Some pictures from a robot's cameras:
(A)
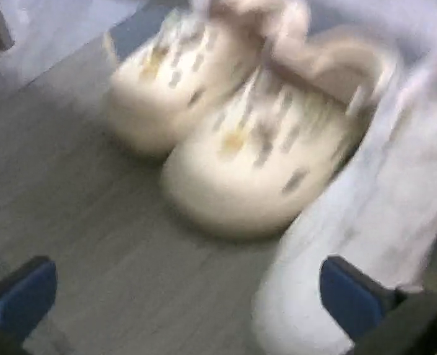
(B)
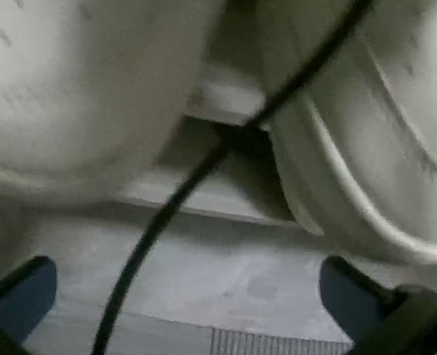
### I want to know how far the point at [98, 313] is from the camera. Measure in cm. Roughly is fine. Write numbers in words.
fifty-eight centimetres

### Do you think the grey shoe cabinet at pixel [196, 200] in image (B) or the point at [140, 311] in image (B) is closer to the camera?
the grey shoe cabinet at pixel [196, 200] in image (B)

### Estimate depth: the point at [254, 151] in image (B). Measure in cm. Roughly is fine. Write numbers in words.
fifty-two centimetres

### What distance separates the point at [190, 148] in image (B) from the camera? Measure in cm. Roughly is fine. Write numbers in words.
fifty centimetres

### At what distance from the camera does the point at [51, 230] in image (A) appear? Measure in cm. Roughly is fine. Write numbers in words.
thirty-six centimetres

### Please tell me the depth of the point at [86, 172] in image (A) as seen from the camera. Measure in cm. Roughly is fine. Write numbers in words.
forty centimetres

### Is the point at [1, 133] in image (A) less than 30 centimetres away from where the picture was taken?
no

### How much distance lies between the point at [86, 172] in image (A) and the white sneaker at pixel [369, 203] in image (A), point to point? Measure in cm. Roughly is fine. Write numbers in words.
twenty-four centimetres

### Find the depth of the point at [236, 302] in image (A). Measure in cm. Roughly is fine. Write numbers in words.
thirty-two centimetres

